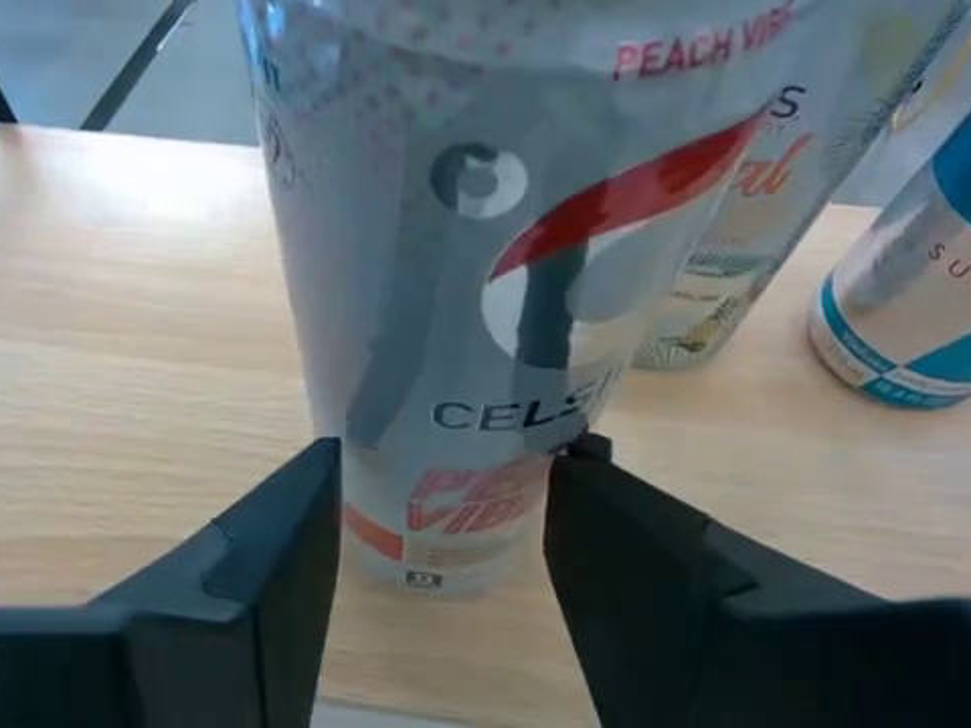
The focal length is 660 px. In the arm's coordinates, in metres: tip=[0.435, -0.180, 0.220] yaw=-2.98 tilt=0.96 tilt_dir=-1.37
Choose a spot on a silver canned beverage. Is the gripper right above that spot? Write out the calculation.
Silver canned beverage: pixel (504, 138)
Where the gripper would land: (459, 475)
Gap right in the image ≈ 0.003 m
Gap up in the image ≈ 0.001 m
Image right, in the arm's axes = (cos(yaw), sin(yaw)) = (cos(-2.98), sin(-2.98)) = (-0.987, -0.161)
Image up, in the arm's axes = (-sin(yaw), cos(yaw)) = (0.161, -0.987)
Move = gap right × image right + gap up × image up = 0.003 × (-0.987, -0.161) + 0.001 × (0.161, -0.987) = (-0.003, -0.001) m
New position = tip + move = (0.435, -0.180) + (-0.003, -0.001) = (0.432, -0.181) m
Distance to move = √((-0.003)² + (-0.001)²) = 0.003 m
Lined up (within 0.02 m)? 0.003 < 0.02, so yes
